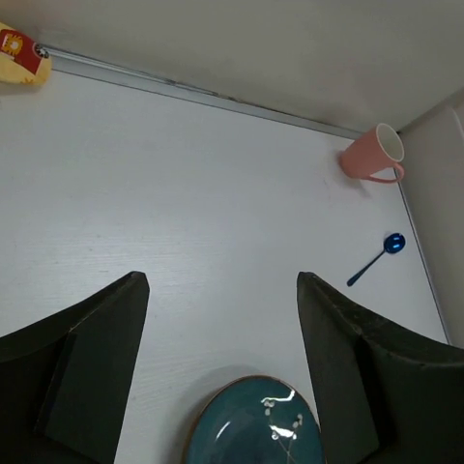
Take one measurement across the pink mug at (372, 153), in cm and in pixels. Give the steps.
Actual span ≈ 11.5 cm
Edge pixels: (342, 153), (403, 153)
Apparent span = 403 - 342 = 61 px
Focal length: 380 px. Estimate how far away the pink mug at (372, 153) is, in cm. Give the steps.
Distance from the camera = focal length · actual span / apparent span = 380 · 11.5 / 61 = 71.6 cm
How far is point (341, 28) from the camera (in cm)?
57.1
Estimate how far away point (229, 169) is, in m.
0.61
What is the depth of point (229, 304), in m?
0.53
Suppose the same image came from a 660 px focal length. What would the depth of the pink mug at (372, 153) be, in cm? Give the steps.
Distance from the camera = focal length · actual span / apparent span = 660 · 11.5 / 61 = 124.4 cm
